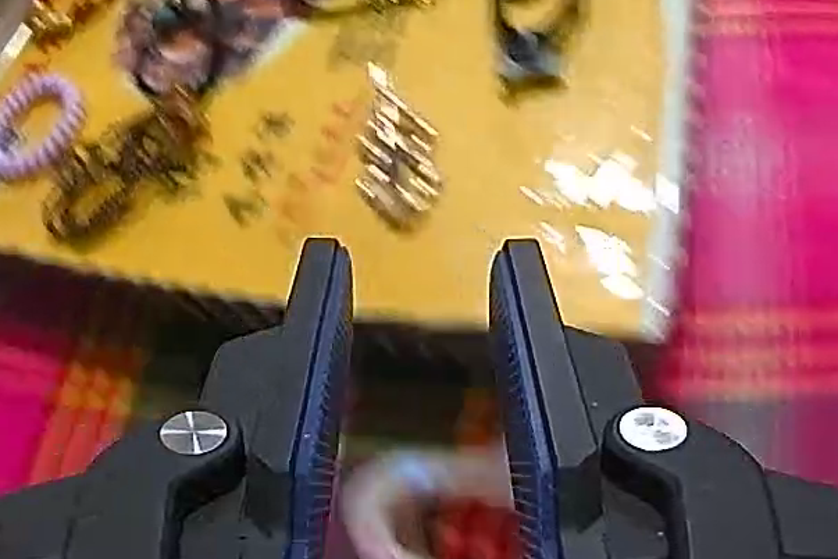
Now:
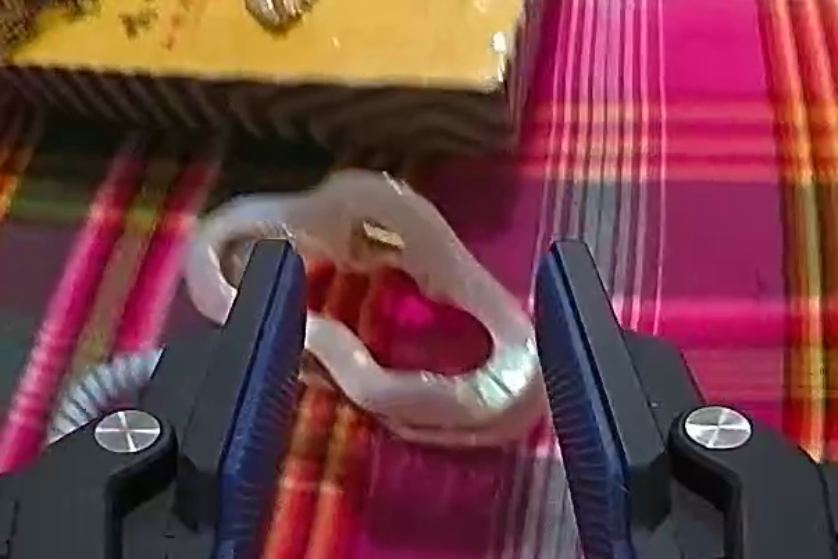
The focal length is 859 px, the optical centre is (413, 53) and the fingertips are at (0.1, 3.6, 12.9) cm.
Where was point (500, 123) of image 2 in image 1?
[647, 340]
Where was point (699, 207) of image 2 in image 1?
out of view
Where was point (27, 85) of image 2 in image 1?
[129, 279]
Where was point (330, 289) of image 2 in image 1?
[483, 527]
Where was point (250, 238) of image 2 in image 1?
[415, 497]
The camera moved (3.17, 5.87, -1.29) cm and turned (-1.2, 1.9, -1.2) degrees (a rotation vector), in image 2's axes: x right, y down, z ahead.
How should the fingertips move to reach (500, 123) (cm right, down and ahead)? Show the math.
Match in image 1: (647, 340)
Lens distortion: too large to triangulate
Depth ≈ 22.6 cm
Right of the camera = (x - centre x) * depth / focal length = (500 - 413) * 22.6 / 859 = 2.3 cm
Down from the camera = (y - centre y) * depth / focal length = (123 - 53) * 22.6 / 859 = 1.8 cm
Offset = (right, down, depth) - fingertips = (2.3, 1.8, 22.6) - (0.1, 3.6, 12.9) = (2.2, -1.8, 9.7) cm
Between the fingers? no
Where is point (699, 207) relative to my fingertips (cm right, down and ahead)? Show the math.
Match in image 1: out of view, so can't triangulate
Depth ≈ 22.0 cm
Right of the camera ≈ 7.7 cm
Down from the camera ≈ 4.2 cm
Offset = (right, down, depth) - fingertips = (7.7, 4.2, 22.0) - (0.1, 3.6, 12.9) = (7.6, 0.6, 9.1) cm
Between the fingers? no
